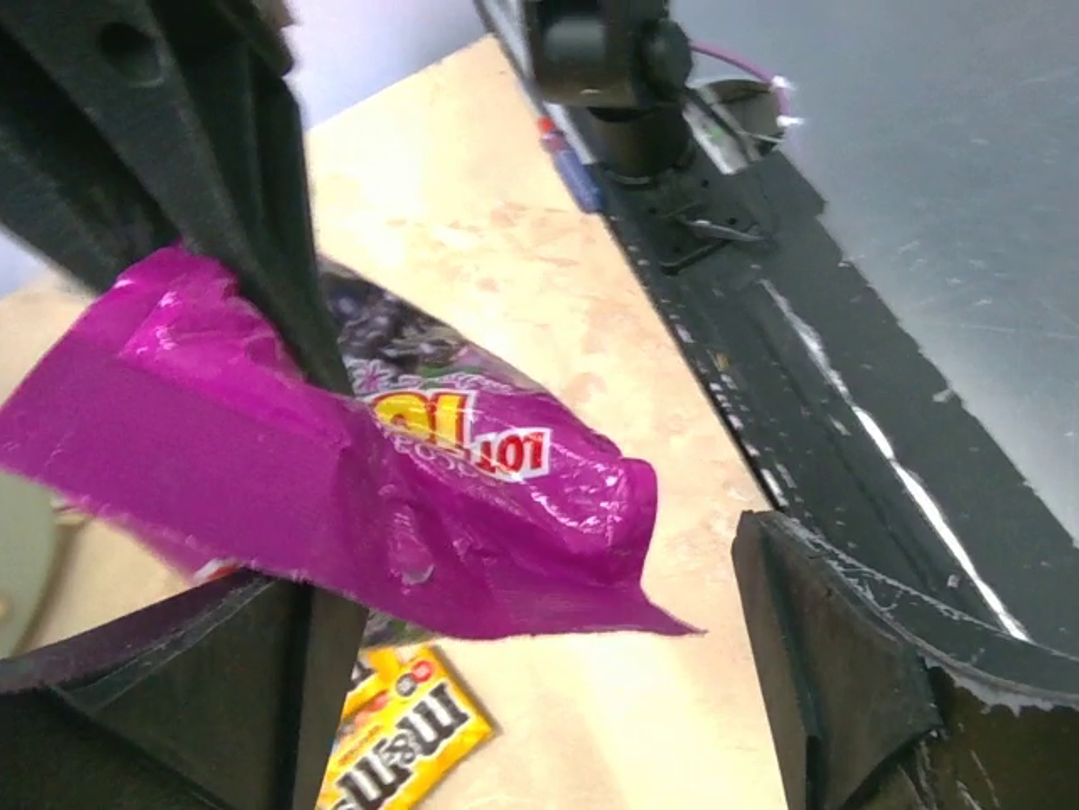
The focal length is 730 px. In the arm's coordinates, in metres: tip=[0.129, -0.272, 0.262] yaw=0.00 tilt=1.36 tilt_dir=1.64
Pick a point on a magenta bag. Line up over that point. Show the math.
Magenta bag: at (432, 496)
Spot straight below the gripper: (573, 550)
Offset right in the picture ≈ -0.020 m
Offset up in the picture ≈ 0.005 m
Picture right, in the arm's axes = (cos(yaw), sin(yaw)) = (cos(0.00), sin(0.00)) = (1.000, 0.000)
Picture up, in the arm's axes = (-sin(yaw), cos(yaw)) = (0.000, 1.000)
Move = offset right × picture right + offset up × picture up = -0.020 × (1.000, 0.000) + 0.005 × (0.000, 1.000) = (-0.020, 0.005) m
Target = tip + move = (0.129, -0.272) + (-0.020, 0.005) = (0.109, -0.267) m
Distance to move = √((-0.020)² + 0.005²) = 0.021 m
Lined up to begin with (within 0.02 m)? 0.021 ≥ 0.02, so no
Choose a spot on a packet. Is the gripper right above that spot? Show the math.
Packet: at (422, 726)
Spot straight below the gripper: (573, 550)
Offset right in the picture ≈ -0.158 m
Offset up in the picture ≈ -0.007 m
Picture right, in the arm's axes = (cos(yaw), sin(yaw)) = (cos(0.00), sin(0.00)) = (1.000, 0.000)
Picture up, in the arm's axes = (-sin(yaw), cos(yaw)) = (0.000, 1.000)
Move = offset right × picture right + offset up × picture up = -0.158 × (1.000, 0.000) + (-0.007) × (0.000, 1.000) = (-0.158, -0.007) m
Target = tip + move = (0.129, -0.272) + (-0.158, -0.007) = (-0.029, -0.279) m
Distance to move = √((-0.158)² + (-0.007)²) = 0.158 m
Lined up (within 0.02 m)? 0.158 ≥ 0.02, so no
